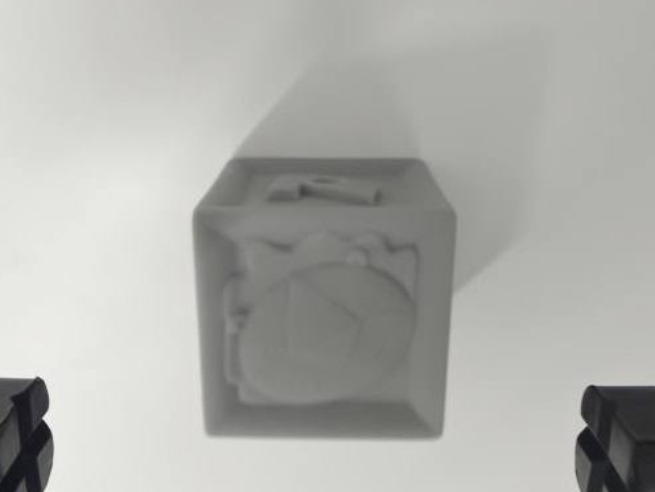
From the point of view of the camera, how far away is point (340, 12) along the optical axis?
0.172m

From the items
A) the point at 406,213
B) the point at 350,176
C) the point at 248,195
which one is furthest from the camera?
the point at 350,176

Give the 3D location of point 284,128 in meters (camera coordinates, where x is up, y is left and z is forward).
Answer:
(0.032, 0.012, 0.182)

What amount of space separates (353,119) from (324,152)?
0.48 inches

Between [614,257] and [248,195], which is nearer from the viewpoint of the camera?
[248,195]

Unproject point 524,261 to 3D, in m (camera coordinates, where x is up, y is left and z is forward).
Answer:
(-0.004, -0.057, 0.194)

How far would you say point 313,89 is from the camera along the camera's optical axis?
0.179 meters

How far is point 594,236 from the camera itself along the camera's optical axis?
0.192m

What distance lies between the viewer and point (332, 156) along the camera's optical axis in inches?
7.28

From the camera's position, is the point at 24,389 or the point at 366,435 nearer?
the point at 24,389

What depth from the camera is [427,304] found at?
0.145 m

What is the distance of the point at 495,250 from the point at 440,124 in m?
0.040

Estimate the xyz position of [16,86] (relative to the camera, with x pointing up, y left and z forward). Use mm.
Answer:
(43, 83, 179)

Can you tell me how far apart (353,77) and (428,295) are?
67 millimetres

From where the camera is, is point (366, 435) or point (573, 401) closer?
point (366, 435)

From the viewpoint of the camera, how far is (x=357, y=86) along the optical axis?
179 mm

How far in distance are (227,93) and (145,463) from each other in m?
0.121

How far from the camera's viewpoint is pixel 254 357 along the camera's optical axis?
0.485 feet

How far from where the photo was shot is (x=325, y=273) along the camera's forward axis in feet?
0.468

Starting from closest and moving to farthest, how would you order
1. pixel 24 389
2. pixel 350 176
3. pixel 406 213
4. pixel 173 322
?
pixel 24 389
pixel 406 213
pixel 350 176
pixel 173 322

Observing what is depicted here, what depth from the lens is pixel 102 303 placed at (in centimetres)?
20.0

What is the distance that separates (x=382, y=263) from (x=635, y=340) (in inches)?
4.08

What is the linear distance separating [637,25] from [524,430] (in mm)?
123
